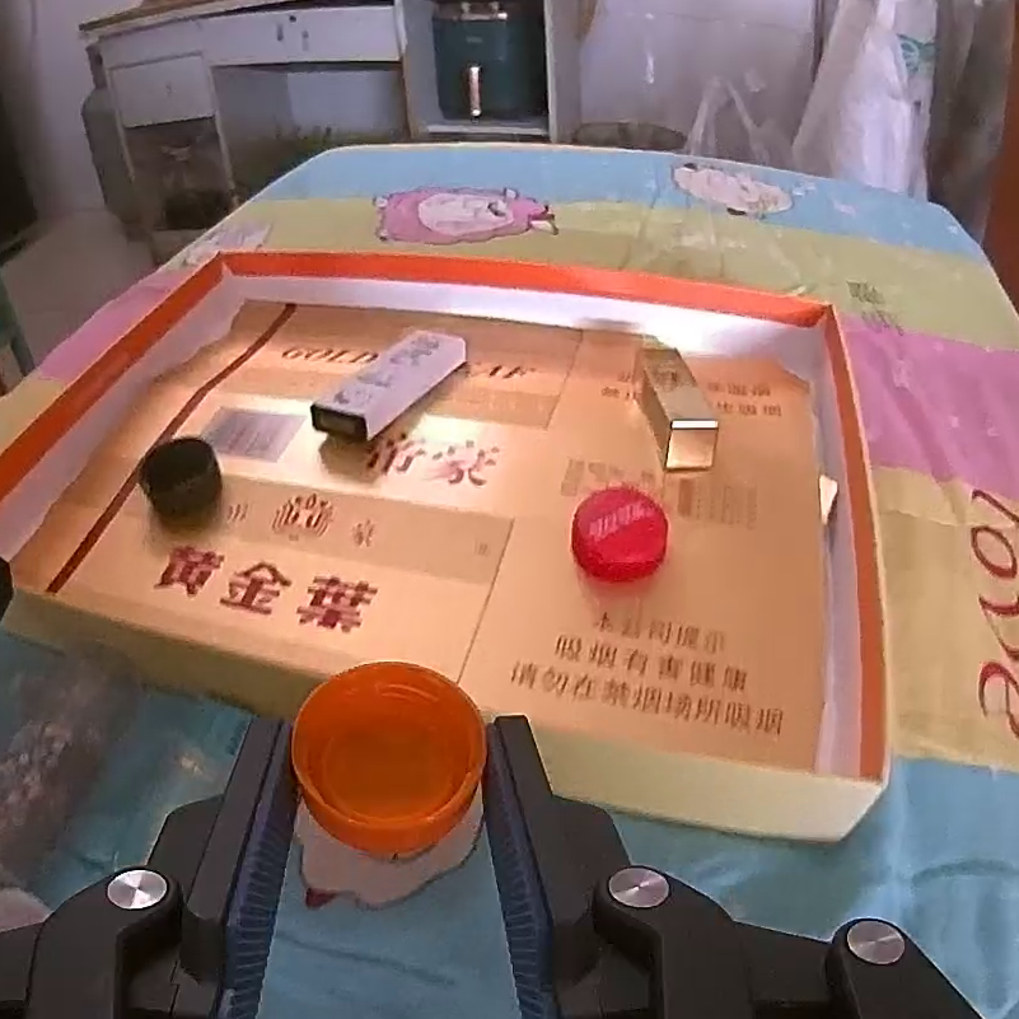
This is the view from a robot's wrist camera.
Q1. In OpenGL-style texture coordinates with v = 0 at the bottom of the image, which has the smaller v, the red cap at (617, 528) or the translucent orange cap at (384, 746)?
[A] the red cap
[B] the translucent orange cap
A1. B

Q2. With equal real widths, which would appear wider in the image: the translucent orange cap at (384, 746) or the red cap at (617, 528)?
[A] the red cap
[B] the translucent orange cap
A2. B

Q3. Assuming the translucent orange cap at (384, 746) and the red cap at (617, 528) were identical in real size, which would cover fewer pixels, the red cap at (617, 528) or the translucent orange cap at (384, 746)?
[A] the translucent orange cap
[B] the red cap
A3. B

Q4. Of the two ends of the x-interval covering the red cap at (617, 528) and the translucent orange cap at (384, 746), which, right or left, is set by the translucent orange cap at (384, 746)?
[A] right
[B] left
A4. B

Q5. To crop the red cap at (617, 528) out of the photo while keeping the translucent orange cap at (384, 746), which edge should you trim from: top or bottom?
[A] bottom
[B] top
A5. B

